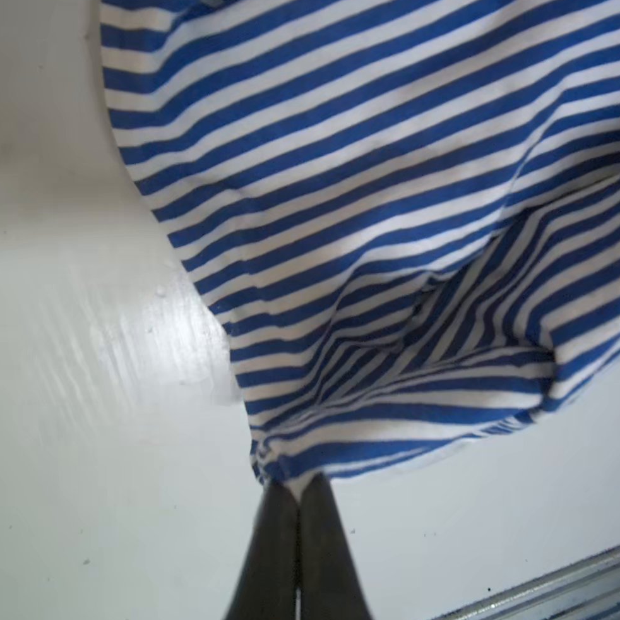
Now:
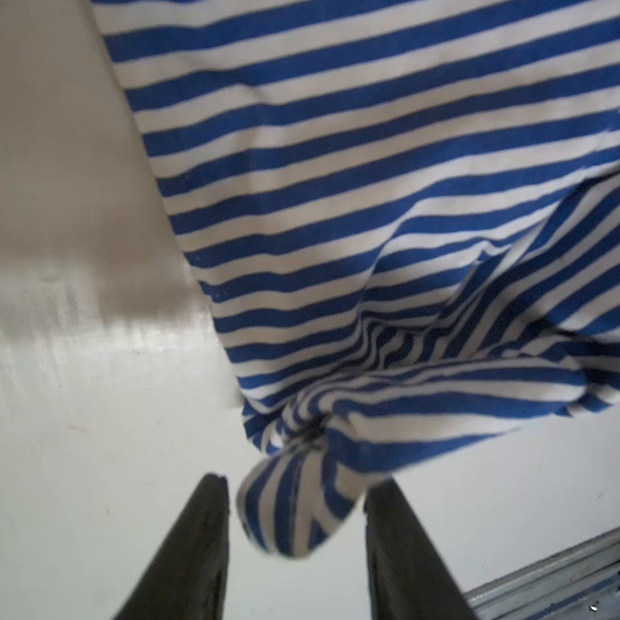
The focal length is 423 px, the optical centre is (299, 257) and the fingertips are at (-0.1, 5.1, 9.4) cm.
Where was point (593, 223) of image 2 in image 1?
[533, 243]
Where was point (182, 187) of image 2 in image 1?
[198, 263]
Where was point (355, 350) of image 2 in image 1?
[337, 369]
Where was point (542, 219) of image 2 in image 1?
[477, 249]
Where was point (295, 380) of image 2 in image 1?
[290, 401]
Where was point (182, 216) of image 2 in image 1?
[202, 281]
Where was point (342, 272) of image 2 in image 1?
[316, 310]
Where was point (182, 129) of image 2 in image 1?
[192, 227]
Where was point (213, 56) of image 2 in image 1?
[207, 175]
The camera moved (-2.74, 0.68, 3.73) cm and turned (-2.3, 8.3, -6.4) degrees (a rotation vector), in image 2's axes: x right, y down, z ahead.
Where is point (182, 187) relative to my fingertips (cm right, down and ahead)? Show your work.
Same point in image 1: (198, 263)
Lens distortion: small
Corrected for the turn = (198, 263) rotated by (2.3, -8.3, 6.4) degrees = (131, 231)
Disparity in x = 131 − 182 = -51 px
Pixels from centre = 131 − 299 = -168 px
Depth = (focal length × move right − pixels from centre × move ahead) / disparity = (423 × (-2.74) − (-168) × 3.73) / (-51) = (-1159.02 − (-626.64)) / (-51) = -532.38 / (-51) = 10.4 cm
Right of the camera = (x − centre x) × depth / focal length = (182 − 299) × 10.4 / 423 = -2.9 cm
Down from the camera = (y − centre y) × depth / focal length = (187 − 257) × 10.4 / 423 = -1.7 cm
From the fingertips = (right, down, depth) − fingertips = (-2.9, -1.7, 10.4) − (-0.1, 5.1, 9.4) = (-2.8, -6.8, 1.0) cm
If I closed now, would that point be between the fingertips? no
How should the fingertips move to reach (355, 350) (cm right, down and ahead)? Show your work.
Same point in image 1: (337, 369)
Lens distortion: small
Corrected for the turn = (337, 369) rotated by (2.3, -8.3, 6.4) degrees = (264, 351)
Disparity in x = 264 − 355 = -91 px
Pixels from centre = 264 − 299 = -35 px
Depth = (focal length × move right − pixels from centre × move ahead) / disparity = (423 × (-2.74) − (-35) × 3.73) / (-91) = (-1159.02 − (-130.55)) / (-91) = -1028.47 / (-91) = 11.3 cm
Right of the camera ≈ 1.5 cm
Down from the camera ≈ 2.3 cm
From the fingertips = (right, down, depth) − fingertips = (1.5, 2.3, 11.3) − (-0.1, 5.1, 9.4) = (1.6, -2.8, 1.9) cm
If I closed now, would that point be between the fingertips? no
